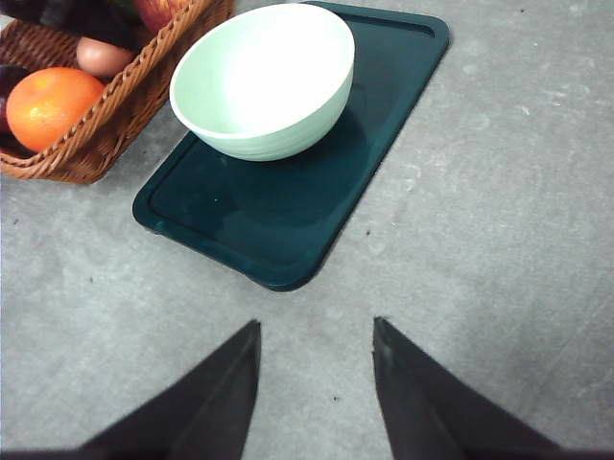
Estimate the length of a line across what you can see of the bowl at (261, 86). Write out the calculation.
Actual size ≈ 12.7 cm
Edge pixels: (171, 82), (351, 82)
Size in the image = 351 - 171 = 180 px
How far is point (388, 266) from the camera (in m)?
0.274
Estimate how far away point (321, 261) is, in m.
0.285
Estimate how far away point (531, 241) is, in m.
0.262
